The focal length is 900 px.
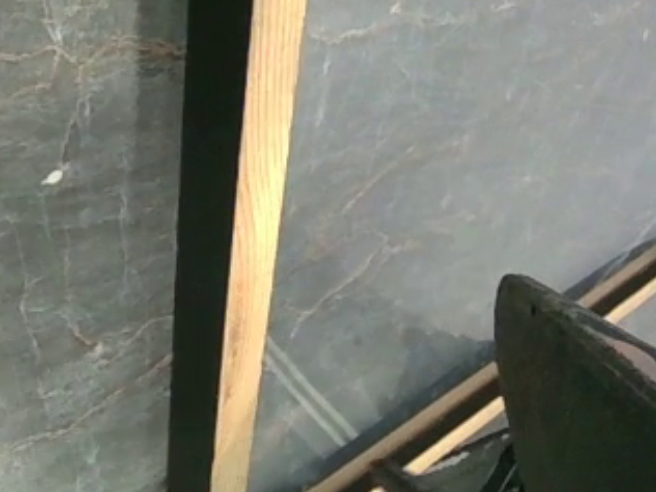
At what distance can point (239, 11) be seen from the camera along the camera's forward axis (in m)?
0.186

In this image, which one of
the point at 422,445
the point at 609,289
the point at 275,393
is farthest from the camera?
the point at 609,289

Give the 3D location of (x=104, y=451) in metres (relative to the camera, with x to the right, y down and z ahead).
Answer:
(-0.064, 0.058, 0.255)

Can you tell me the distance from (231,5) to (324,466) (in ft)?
0.761

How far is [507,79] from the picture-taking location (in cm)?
30.8

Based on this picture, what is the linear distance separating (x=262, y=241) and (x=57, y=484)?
0.298ft

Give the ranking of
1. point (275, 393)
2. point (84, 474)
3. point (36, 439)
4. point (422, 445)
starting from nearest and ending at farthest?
point (36, 439)
point (84, 474)
point (275, 393)
point (422, 445)

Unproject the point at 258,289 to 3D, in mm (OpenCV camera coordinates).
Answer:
(-19, 11, 240)

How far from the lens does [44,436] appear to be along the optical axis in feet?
0.763

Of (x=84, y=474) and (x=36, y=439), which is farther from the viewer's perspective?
(x=84, y=474)

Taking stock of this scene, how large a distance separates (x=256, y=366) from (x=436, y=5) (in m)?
0.115

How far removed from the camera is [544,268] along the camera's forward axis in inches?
16.78

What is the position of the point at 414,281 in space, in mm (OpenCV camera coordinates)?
(31, 12, 338)

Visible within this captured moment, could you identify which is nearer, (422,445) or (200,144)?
(200,144)

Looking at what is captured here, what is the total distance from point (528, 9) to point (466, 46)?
0.101ft

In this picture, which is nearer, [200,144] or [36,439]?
[200,144]

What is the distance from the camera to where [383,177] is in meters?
0.283

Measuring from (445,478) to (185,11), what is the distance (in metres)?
0.354

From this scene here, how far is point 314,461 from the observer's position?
360mm

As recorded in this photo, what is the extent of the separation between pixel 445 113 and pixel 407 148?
0.057ft

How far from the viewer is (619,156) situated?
0.420m

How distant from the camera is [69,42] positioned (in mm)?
171

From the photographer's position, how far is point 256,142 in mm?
208
